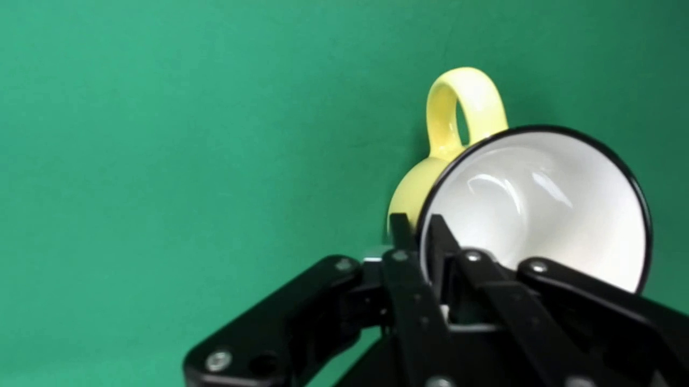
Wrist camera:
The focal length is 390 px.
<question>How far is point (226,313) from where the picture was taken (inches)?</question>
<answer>9.3 in</answer>
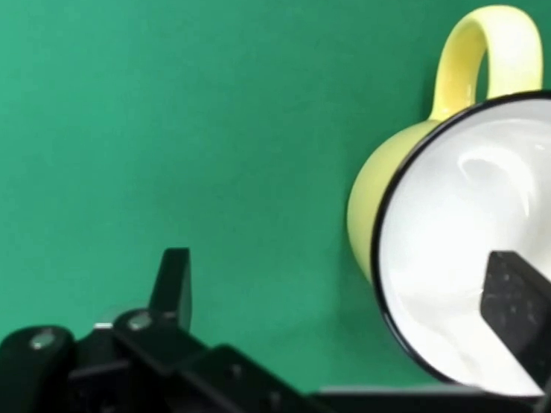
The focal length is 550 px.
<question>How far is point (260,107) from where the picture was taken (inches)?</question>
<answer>9.6 in</answer>
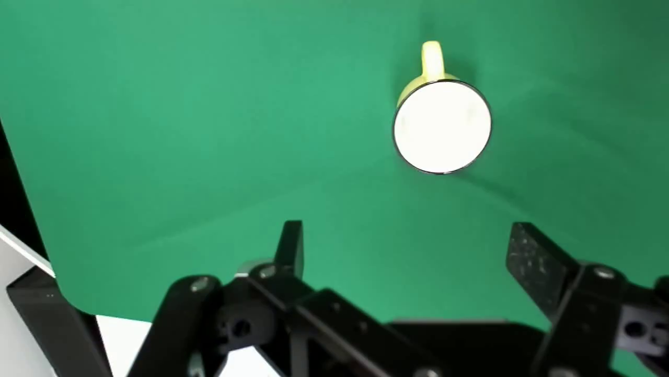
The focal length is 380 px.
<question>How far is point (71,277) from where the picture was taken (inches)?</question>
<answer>25.8 in</answer>
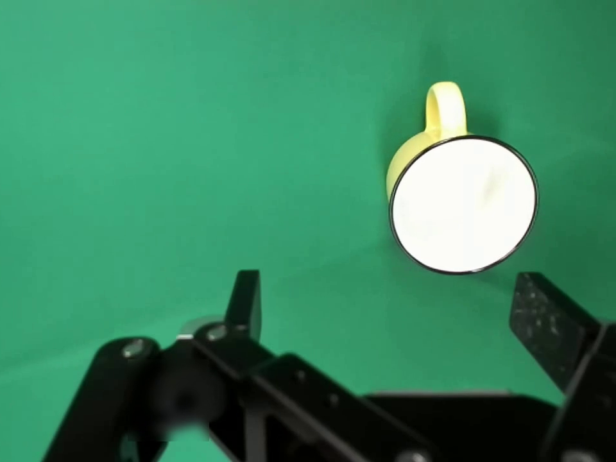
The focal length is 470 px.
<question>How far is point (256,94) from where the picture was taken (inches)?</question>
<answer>14.8 in</answer>
